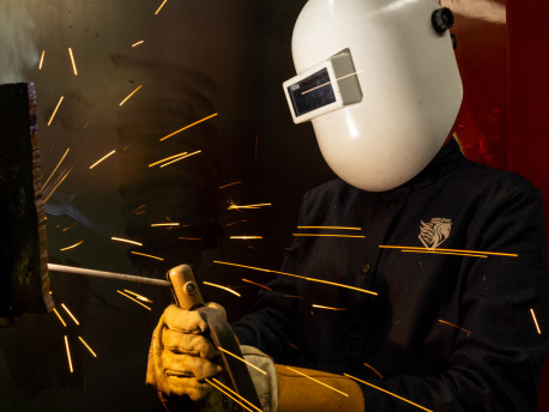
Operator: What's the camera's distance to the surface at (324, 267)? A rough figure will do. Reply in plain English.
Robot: The picture puts the surface at (324, 267) at a depth of 1096 mm.
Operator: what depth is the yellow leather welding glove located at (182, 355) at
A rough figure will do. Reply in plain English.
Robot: The yellow leather welding glove located at (182, 355) sits 798 mm from the camera.
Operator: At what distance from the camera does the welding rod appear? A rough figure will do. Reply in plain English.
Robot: The z-distance from the camera to the welding rod is 753 mm.
